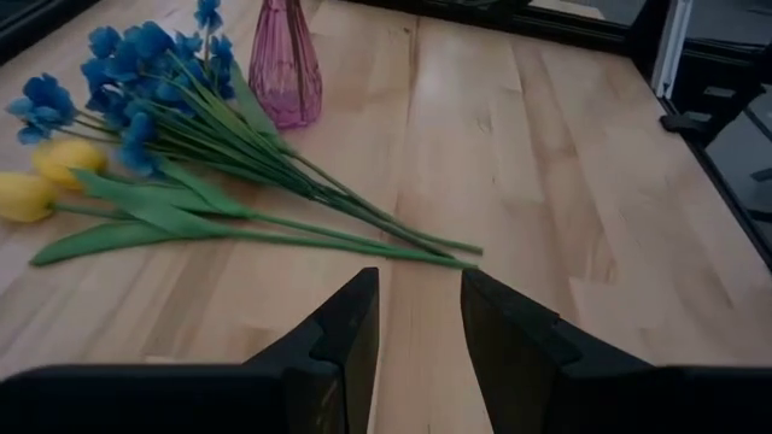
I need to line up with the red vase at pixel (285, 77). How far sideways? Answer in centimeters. left: 10.1
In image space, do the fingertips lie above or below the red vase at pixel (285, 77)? below
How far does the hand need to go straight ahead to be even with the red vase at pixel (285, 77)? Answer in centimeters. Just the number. 26.5
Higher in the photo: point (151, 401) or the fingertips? the fingertips
